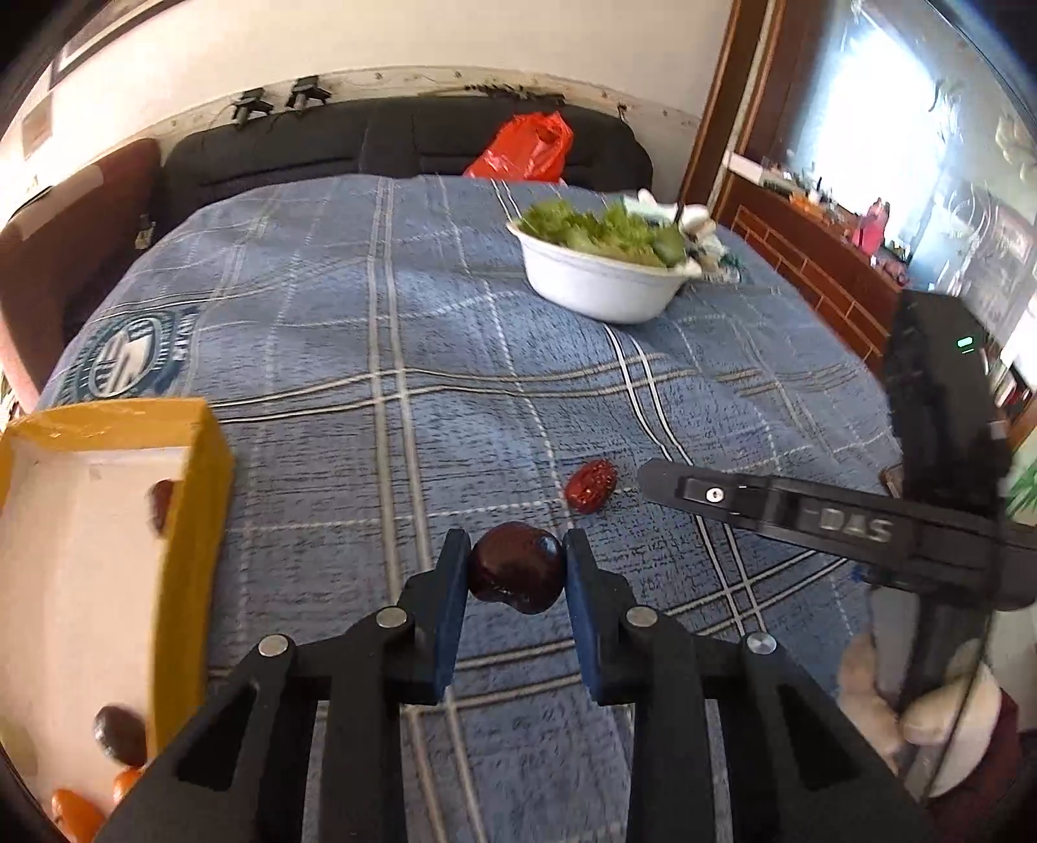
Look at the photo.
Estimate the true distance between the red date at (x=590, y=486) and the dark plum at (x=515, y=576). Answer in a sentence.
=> The real-world distance between the red date and the dark plum is approximately 9.2 cm.
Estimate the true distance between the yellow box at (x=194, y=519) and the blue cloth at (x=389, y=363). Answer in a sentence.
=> The real-world distance between the yellow box and the blue cloth is approximately 13.9 cm.
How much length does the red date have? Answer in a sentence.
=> Measured along its longest side, the red date is about 3.2 cm.
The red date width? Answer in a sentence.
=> The breadth of the red date is about 2.1 cm.
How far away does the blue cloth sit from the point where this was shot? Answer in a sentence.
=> The z-distance from the camera to the blue cloth is 22.2 cm.
